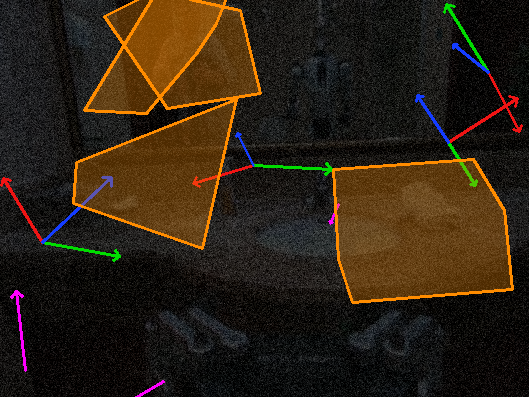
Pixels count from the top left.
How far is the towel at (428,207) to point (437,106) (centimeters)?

The segment joining the towel at (428,207) and point (437,106) has a length of 175.7 centimetres.

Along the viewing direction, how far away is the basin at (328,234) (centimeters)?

The basin at (328,234) has a depth from the camera of 102.1 centimetres.

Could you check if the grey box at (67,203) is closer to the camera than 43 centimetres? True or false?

False

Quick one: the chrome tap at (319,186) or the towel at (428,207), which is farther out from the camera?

As for the towel at (428,207) and the chrome tap at (319,186), the farther away is the chrome tap.

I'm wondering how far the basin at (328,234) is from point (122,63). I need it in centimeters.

Between point (122,63) and the basin at (328,234), the distance is 139.8 centimetres.

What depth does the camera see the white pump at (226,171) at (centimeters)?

The white pump at (226,171) is at a depth of 106.6 centimetres.

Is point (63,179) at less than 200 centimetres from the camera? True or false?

True

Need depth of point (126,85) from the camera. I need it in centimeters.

The camera sees point (126,85) at a depth of 172.0 centimetres.

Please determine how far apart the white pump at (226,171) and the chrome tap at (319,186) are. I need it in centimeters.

Measured point to point, the white pump at (226,171) and the chrome tap at (319,186) are 34.2 centimetres apart.

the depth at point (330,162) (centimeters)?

From the lens, point (330,162) is about 112.5 centimetres away.

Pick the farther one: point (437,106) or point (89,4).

Checking point (437,106) against point (89,4), the farther from the camera turns out to be point (437,106).

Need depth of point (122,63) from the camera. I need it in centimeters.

The distance from the camera to point (122,63) is 167.6 centimetres.

